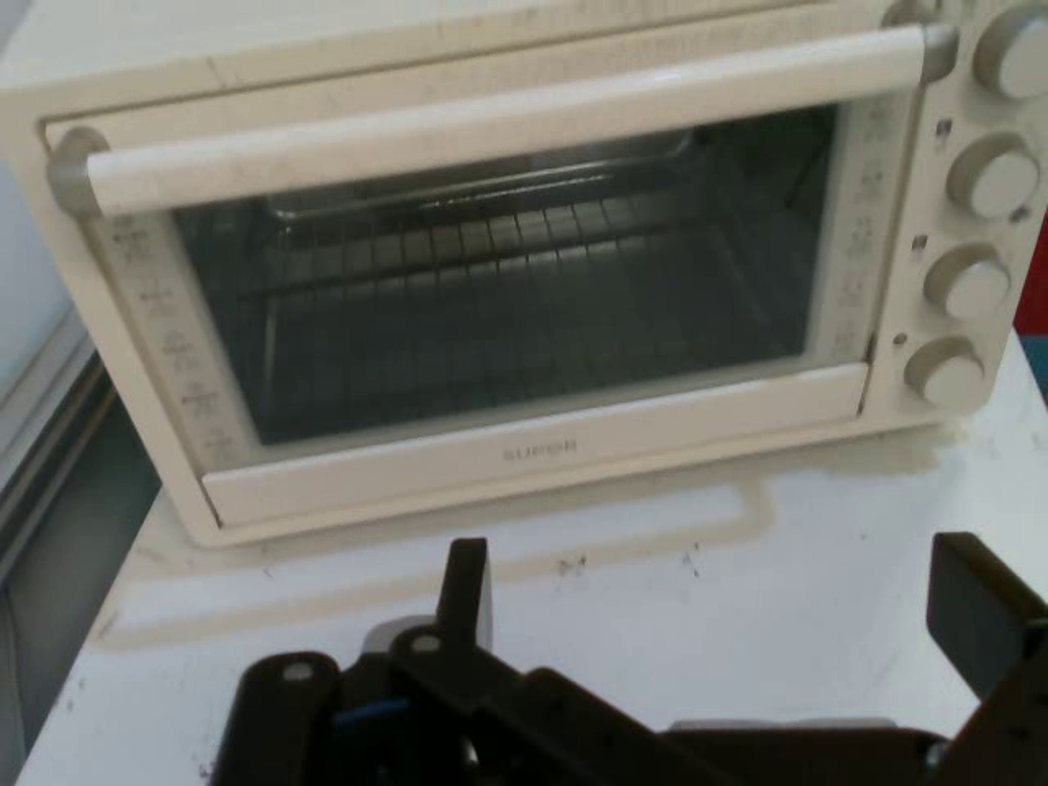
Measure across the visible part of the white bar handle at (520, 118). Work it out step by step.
Actual size ≈ 36.8 cm
Opposite edges: (51, 177), (952, 65)
Apparent size = √((952 - 51)² + (177 - 65)²) = 908 px
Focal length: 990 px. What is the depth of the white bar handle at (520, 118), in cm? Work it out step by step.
Depth = focal length · actual size / apparent size = 990 · 36.8 / 908 = 40.1 cm
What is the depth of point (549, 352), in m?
0.596
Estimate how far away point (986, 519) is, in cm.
56.6
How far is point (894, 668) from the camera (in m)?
0.500
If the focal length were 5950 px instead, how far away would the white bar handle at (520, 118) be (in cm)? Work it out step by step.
Depth = focal length · actual size / apparent size = 5950 · 36.8 / 908 = 241.1 cm
